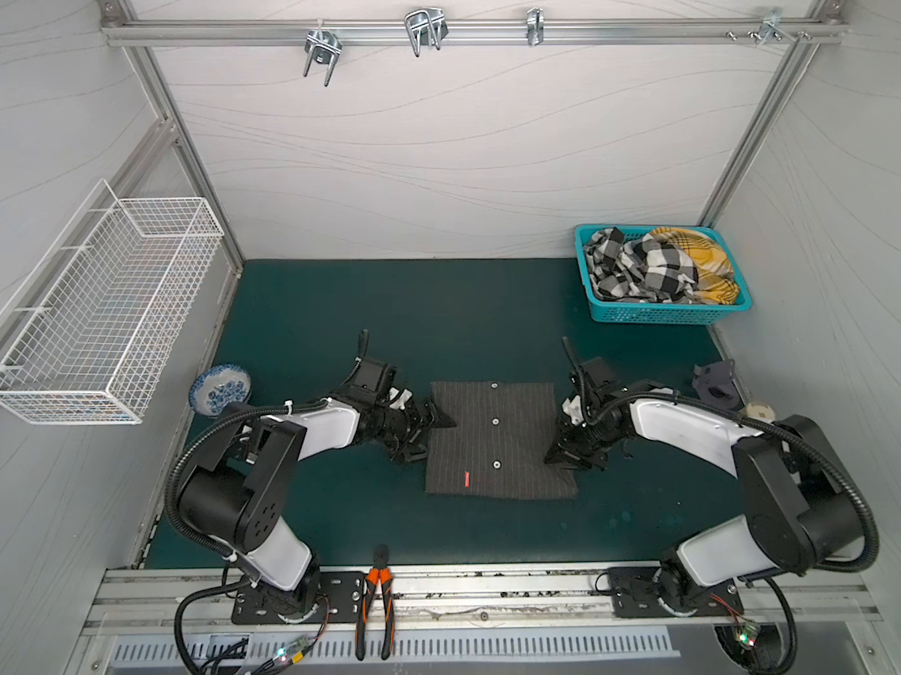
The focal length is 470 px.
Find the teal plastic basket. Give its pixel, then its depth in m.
(602, 311), 1.070 m
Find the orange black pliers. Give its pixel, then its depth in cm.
(380, 572), 76.5 cm
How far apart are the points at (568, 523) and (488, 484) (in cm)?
15.3
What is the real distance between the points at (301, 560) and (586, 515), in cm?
48.7
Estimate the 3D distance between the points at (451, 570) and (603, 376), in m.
0.406
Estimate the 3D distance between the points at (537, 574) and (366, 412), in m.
0.402
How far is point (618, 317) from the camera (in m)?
1.084
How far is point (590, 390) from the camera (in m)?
0.765
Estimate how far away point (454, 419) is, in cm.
92.8
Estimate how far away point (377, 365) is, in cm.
78.9
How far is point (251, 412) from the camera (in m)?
0.506
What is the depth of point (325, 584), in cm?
75.3
